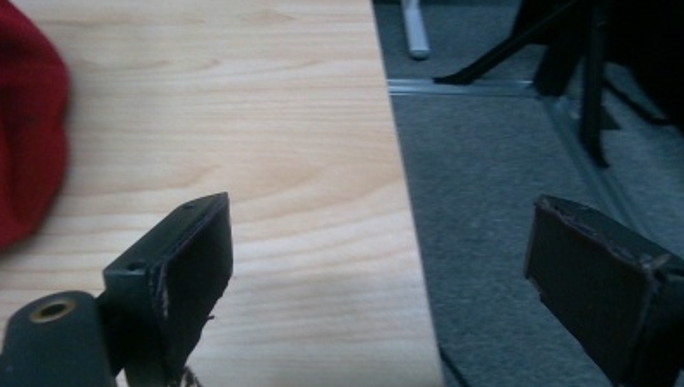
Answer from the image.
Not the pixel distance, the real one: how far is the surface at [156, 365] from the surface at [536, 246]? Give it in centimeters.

8.7 centimetres

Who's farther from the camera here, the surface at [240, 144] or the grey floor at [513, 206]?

The grey floor at [513, 206]

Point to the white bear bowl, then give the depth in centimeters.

Not found

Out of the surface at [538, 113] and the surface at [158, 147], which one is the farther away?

The surface at [538, 113]

